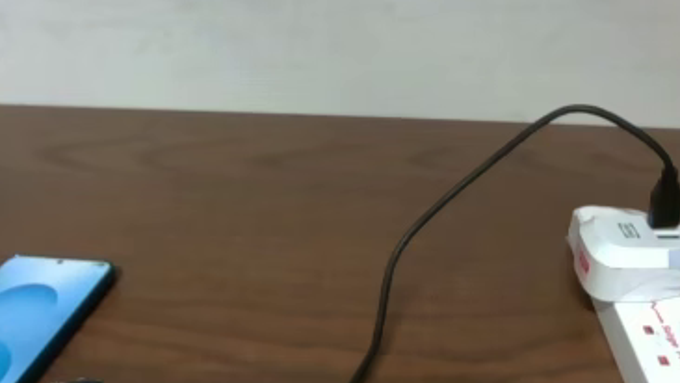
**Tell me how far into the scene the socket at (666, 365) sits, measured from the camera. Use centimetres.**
about 27.9 centimetres

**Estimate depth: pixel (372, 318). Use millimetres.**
about 358 millimetres

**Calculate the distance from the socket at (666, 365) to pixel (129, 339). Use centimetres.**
about 28.7 centimetres

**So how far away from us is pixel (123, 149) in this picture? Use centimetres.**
about 56.6 centimetres

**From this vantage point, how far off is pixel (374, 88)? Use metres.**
about 0.607 metres

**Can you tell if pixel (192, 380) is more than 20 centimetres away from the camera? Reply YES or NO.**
YES

